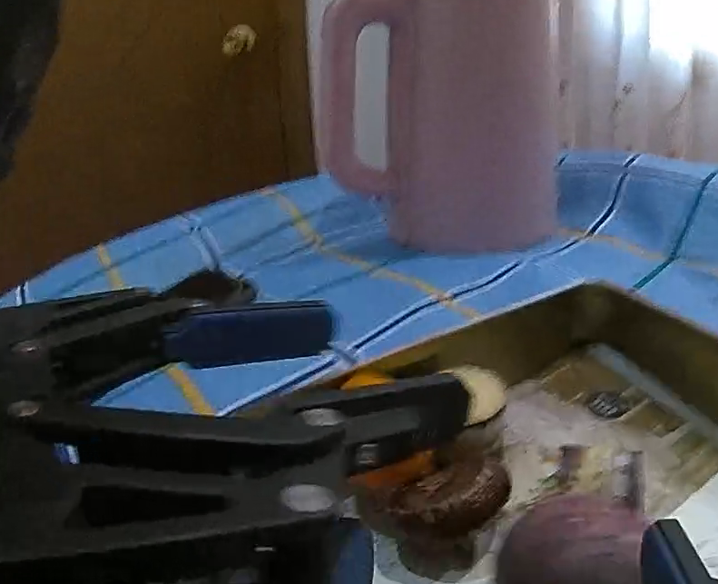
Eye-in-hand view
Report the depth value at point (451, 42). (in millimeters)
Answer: about 355 millimeters
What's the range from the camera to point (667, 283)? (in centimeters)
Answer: about 32.5 centimeters
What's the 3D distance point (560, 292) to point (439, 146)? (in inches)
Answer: about 7.3 inches
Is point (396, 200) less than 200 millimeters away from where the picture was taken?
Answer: no
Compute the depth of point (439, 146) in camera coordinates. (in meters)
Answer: about 0.387 meters
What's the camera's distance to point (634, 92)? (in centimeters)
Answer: about 92.7 centimeters
